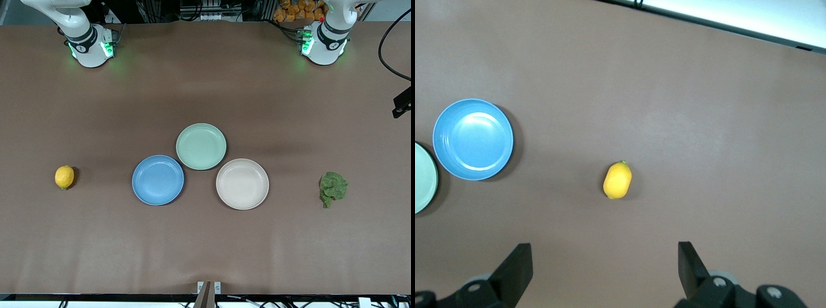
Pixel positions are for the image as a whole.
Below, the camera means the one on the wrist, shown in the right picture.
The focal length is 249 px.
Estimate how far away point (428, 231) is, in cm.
63.7
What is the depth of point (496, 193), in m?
0.626
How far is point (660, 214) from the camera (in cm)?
61.3
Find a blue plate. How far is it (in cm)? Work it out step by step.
Position in the image: (473, 138)
Edge pixels: (473, 98), (473, 180)
Apparent size = 180 - 98 = 82 px
Real size ≈ 20.0 cm
Distance = focal length * real size / apparent size = 249 * 20.0 / 82 = 60.7 cm
